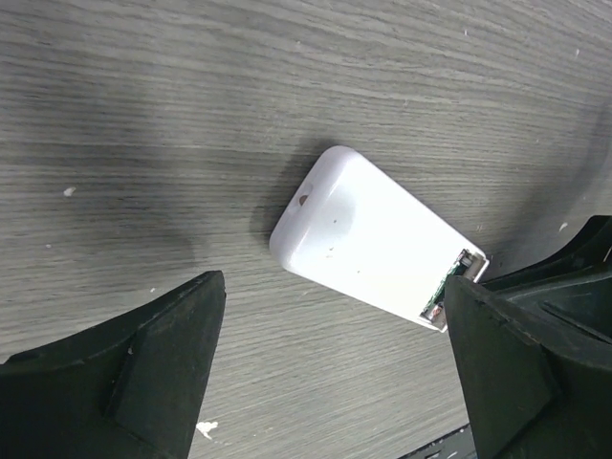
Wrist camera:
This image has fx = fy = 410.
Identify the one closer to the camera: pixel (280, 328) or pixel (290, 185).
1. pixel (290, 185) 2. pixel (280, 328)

1.

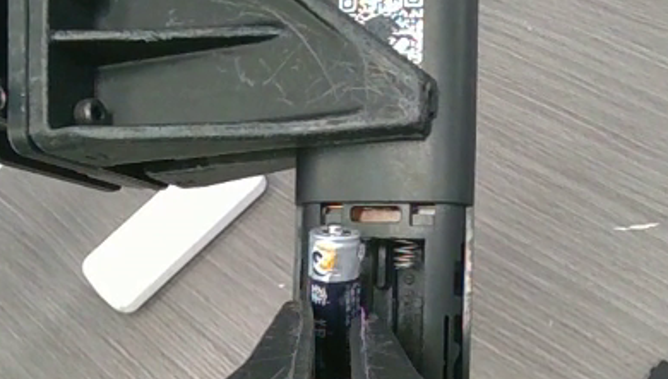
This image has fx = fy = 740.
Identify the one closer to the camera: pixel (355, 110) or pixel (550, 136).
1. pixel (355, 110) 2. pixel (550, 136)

1.

